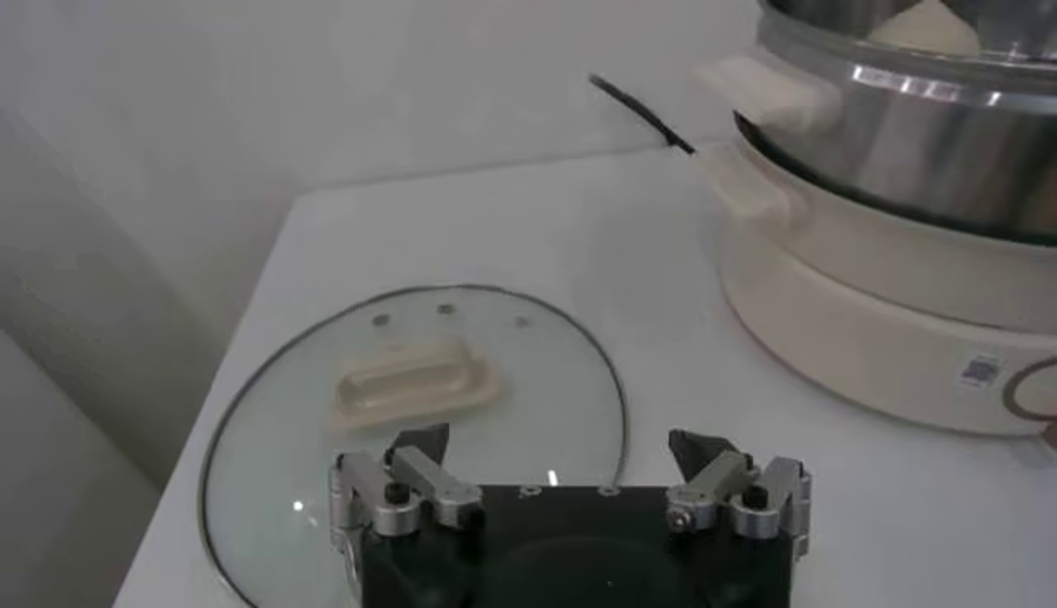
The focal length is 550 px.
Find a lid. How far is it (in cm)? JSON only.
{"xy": [471, 357], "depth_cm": 35.8}
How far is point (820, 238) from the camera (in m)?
0.316
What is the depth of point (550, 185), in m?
0.611
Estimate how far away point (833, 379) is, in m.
0.356
